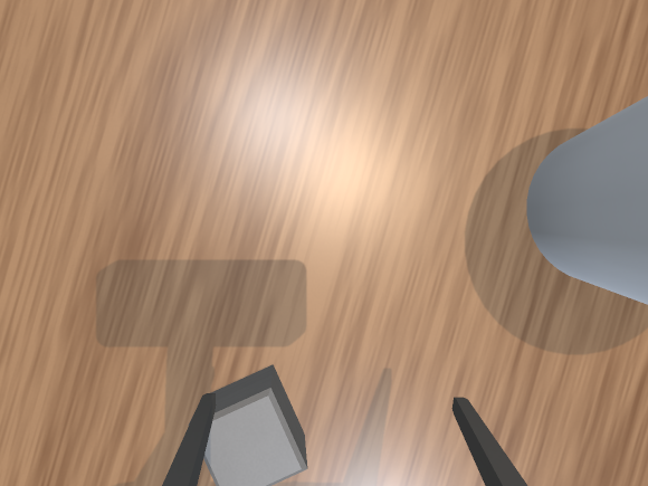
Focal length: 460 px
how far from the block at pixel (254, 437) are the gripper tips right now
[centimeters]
3.6 cm
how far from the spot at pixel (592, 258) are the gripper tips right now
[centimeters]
8.2 cm
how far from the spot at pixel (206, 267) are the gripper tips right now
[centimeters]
6.9 cm
